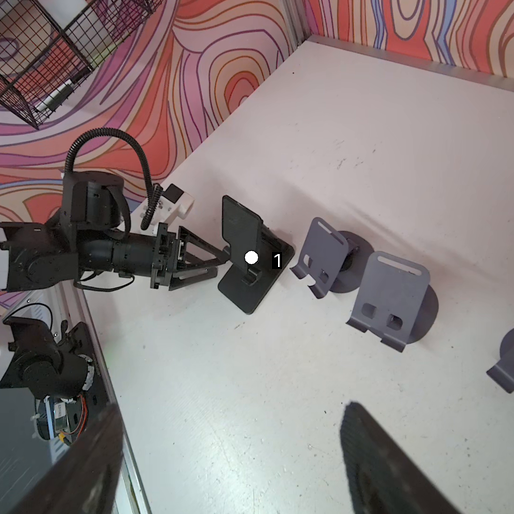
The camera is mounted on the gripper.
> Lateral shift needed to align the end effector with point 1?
Right by 18 millimeters
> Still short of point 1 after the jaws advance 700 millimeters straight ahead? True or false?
False
